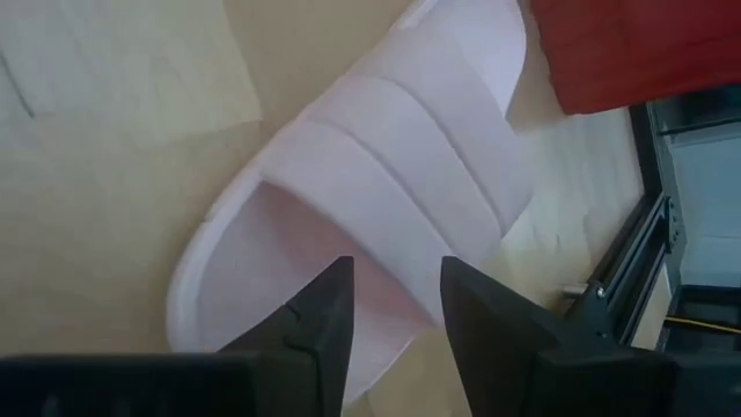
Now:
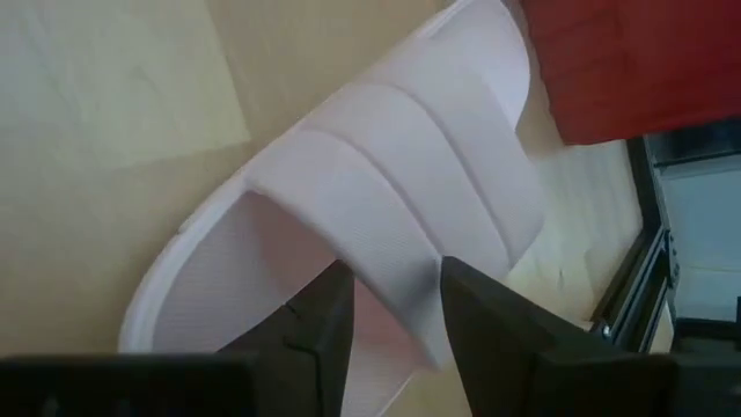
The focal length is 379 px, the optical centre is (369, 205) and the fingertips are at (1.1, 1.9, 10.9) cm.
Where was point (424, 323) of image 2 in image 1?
[422, 288]
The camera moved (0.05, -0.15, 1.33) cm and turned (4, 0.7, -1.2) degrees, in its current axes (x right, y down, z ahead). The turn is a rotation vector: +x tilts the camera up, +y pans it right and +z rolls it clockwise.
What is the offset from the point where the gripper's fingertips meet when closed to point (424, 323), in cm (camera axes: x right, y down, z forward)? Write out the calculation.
Match in image 1: (422, 288)
Lens distortion: small, but the parallax is too slight for a reliable depth
Depth by eye: about 11.0 cm
Right of the camera = (x - centre x) * depth / focal length = (424 - 369) * 11.0 / 379 = 1.6 cm
Down from the camera = (y - centre y) * depth / focal length = (323 - 205) * 11.0 / 379 = 3.4 cm
From the fingertips = (right, down, depth) - fingertips = (1.6, 3.4, 11.0) - (1.1, 1.9, 10.9) = (0.5, 1.5, 0.1) cm
Would the fingertips close on that exact spot? maybe
